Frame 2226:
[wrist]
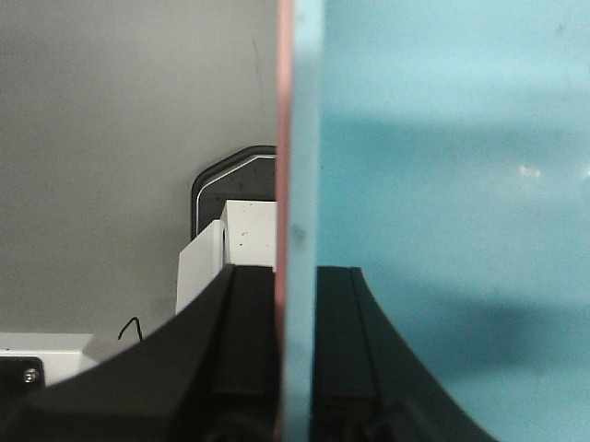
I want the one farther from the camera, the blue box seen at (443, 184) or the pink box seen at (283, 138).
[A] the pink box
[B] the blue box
B
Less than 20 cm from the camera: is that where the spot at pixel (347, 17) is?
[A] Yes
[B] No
A
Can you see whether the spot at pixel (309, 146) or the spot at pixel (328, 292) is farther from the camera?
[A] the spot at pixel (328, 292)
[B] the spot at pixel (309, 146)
A
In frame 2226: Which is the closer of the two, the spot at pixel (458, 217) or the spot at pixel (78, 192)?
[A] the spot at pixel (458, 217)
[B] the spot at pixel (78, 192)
A
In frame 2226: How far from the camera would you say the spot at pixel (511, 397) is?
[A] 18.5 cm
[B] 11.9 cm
A
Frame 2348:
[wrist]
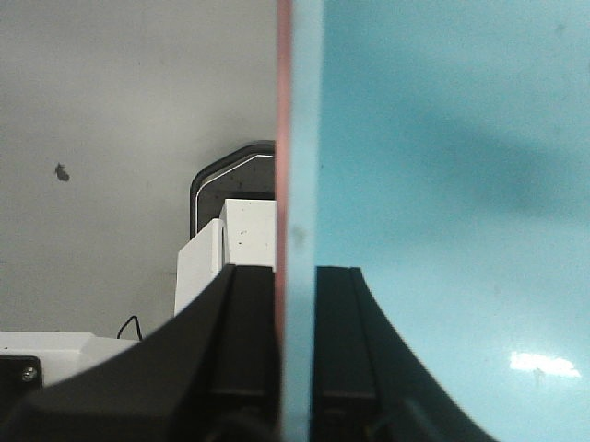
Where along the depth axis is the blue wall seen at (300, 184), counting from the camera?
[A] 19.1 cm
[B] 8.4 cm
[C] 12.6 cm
B
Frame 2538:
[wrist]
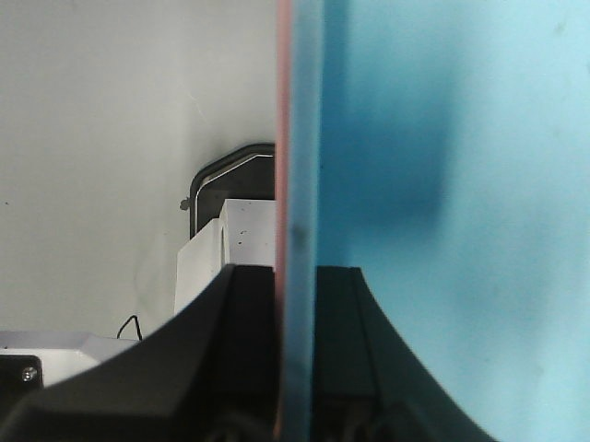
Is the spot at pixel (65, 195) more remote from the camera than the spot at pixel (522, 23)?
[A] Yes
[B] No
A
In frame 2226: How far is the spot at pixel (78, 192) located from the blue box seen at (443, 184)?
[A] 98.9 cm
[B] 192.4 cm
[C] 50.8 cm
A
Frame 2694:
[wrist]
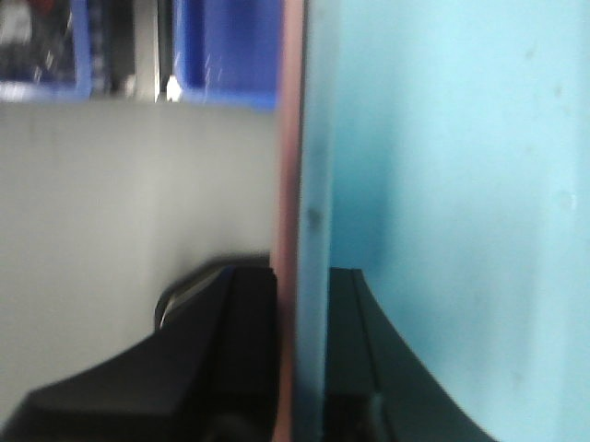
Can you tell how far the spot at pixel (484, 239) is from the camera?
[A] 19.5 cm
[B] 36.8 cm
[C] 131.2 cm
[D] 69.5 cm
A
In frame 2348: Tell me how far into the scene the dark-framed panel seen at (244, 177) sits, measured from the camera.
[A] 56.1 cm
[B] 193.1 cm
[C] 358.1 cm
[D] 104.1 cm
D
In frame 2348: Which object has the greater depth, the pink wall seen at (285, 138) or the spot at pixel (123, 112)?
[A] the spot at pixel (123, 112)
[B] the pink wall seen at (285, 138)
A
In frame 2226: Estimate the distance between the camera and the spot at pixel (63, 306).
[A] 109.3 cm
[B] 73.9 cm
A
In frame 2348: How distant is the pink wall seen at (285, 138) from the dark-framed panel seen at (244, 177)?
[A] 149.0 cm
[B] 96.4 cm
B
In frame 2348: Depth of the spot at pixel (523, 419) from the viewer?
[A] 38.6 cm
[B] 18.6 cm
B
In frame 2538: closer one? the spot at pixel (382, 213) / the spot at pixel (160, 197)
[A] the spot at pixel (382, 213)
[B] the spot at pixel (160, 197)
A
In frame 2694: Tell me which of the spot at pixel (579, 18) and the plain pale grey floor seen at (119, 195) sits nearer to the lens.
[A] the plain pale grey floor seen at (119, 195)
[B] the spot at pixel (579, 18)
B
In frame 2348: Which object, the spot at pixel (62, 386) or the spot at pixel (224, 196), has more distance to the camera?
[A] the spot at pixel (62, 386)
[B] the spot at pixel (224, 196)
B
